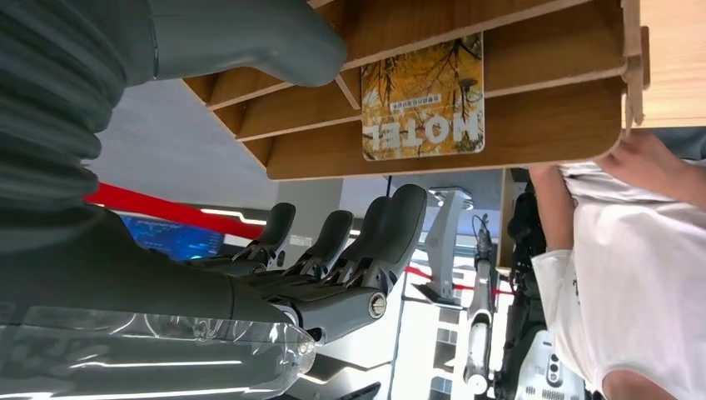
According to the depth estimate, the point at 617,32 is 12 cm from the camera.
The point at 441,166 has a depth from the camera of 18 cm.
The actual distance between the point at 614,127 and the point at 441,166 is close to 7 cm.
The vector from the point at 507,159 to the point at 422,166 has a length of 4 cm.
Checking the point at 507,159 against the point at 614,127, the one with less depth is the point at 614,127.
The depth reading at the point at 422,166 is 18 cm.
